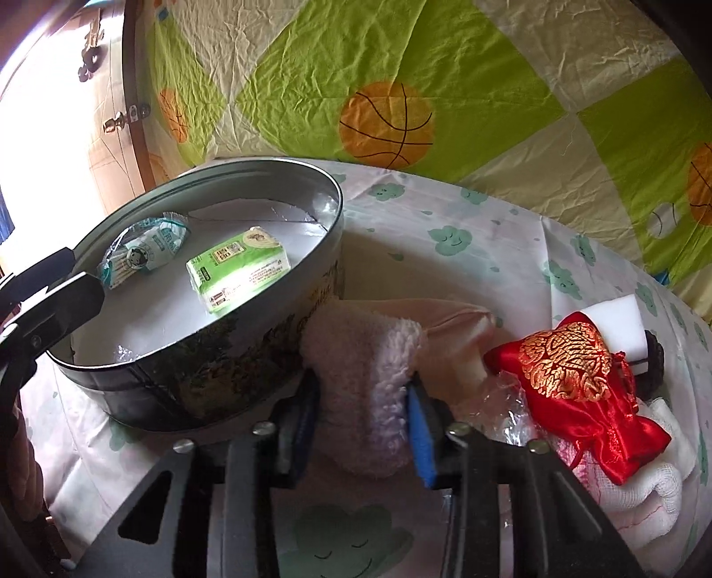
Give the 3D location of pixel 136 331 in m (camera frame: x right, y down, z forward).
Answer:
(-0.174, 0.020, 0.161)

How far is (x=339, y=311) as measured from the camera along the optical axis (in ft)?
0.410

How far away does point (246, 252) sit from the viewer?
17.6cm

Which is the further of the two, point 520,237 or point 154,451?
point 520,237

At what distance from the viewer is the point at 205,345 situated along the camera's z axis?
92 mm

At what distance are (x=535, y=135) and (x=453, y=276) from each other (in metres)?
0.253

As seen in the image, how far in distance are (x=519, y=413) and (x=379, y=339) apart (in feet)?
0.261

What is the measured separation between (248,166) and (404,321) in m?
0.253

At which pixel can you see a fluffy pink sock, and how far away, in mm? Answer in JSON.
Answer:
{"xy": [366, 379], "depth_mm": 106}

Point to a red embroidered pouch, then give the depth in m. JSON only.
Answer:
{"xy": [574, 379], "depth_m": 0.100}

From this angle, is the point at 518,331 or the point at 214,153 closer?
the point at 518,331

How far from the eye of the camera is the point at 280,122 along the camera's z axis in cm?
38.5

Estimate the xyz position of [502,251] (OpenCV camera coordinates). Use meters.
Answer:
(0.148, -0.057, 0.251)

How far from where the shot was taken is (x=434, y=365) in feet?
0.458

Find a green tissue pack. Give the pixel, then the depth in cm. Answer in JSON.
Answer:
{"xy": [237, 272], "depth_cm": 16.7}

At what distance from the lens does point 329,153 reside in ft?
1.340

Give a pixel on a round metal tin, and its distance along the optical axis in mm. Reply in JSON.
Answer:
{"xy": [249, 356], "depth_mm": 114}

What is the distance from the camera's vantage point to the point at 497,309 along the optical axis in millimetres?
192

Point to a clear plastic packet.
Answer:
(143, 252)

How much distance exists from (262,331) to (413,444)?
0.250 feet

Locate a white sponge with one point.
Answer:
[618,316]

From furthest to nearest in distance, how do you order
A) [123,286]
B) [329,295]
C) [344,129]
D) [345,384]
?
[344,129], [123,286], [329,295], [345,384]

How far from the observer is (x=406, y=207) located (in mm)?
310
